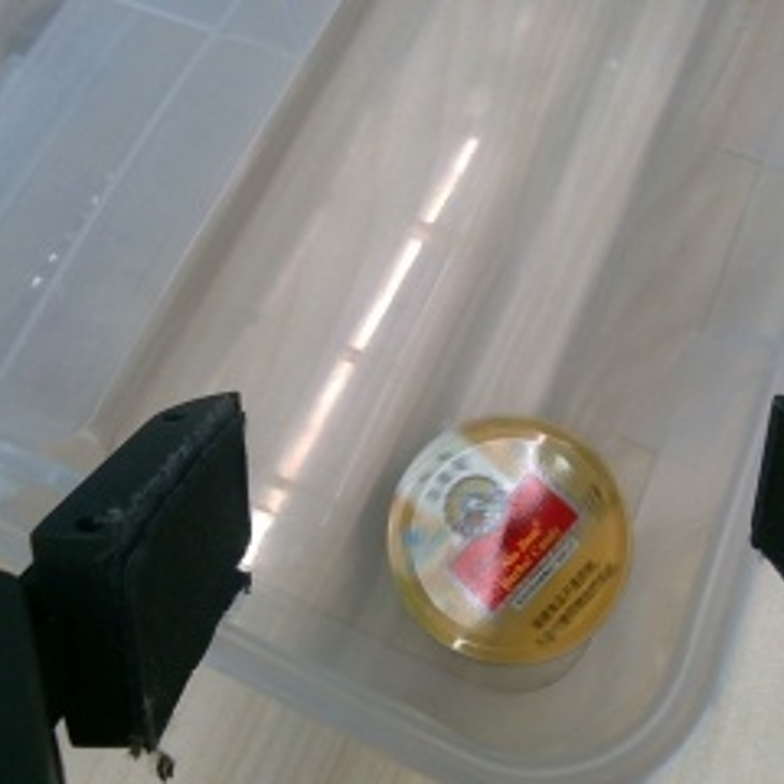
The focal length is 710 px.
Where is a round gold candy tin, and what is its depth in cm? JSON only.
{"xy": [504, 517], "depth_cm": 22.3}
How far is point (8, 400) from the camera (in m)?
0.25
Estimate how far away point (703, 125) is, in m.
0.28
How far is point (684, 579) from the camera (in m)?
0.23
